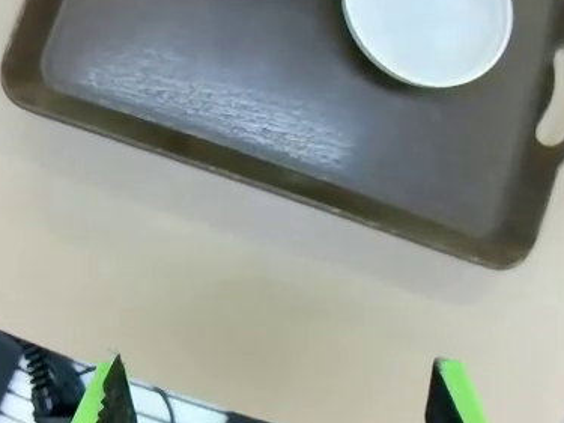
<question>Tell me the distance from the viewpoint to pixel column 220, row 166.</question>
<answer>Around 34.9 centimetres.</answer>
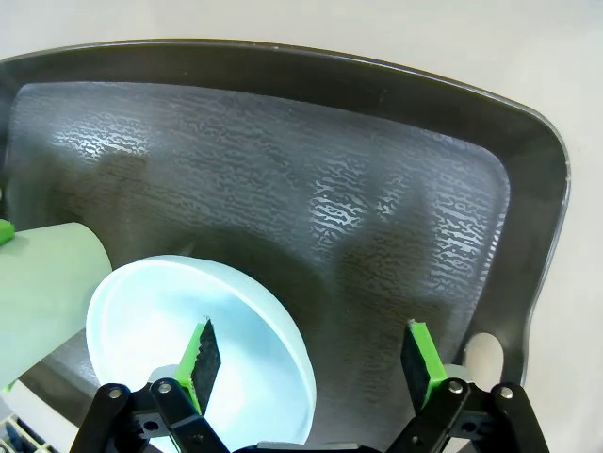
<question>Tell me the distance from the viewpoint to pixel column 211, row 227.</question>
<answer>Around 17.2 centimetres.</answer>
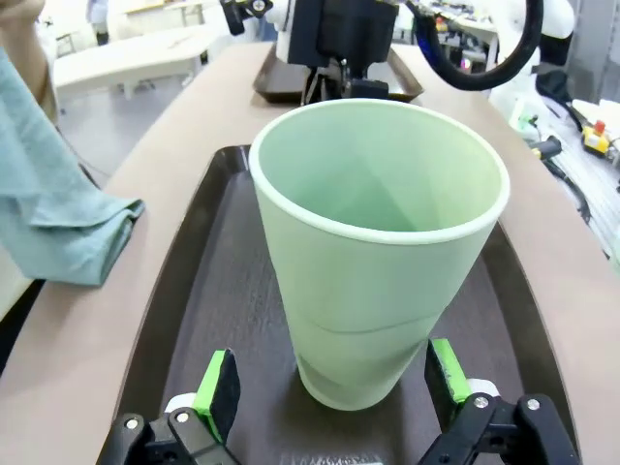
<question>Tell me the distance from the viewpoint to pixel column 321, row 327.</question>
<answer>Around 12.5 centimetres.</answer>
